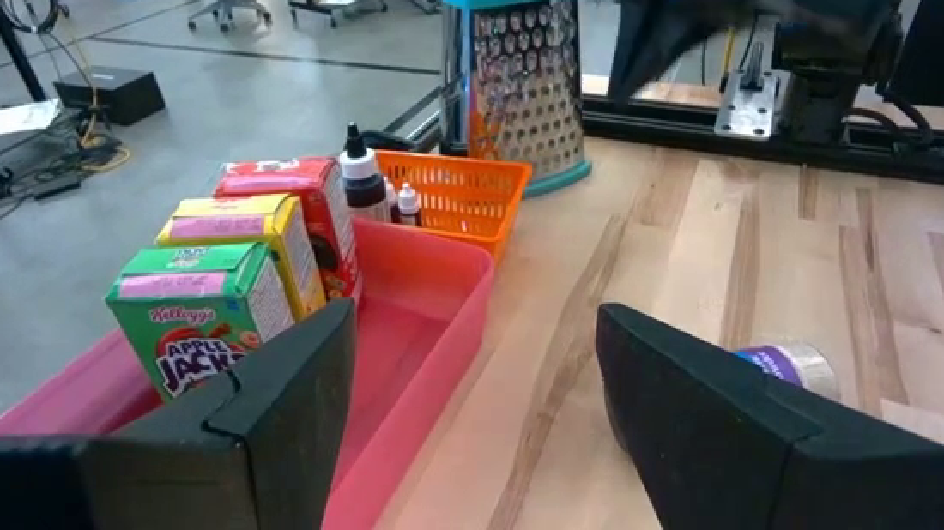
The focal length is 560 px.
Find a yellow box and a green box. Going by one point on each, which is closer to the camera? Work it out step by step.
Yellow box: at (260, 218), depth ~ 30.6 cm
Green box: at (199, 304), depth ~ 26.8 cm
Comparison: 26.8 < 30.6
Closer to the camera: green box
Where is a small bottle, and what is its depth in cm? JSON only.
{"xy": [363, 180], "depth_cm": 42.2}
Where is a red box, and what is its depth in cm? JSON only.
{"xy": [302, 177], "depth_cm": 34.5}
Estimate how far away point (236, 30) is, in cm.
424.0
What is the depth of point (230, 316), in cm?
27.1
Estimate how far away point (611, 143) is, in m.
0.602
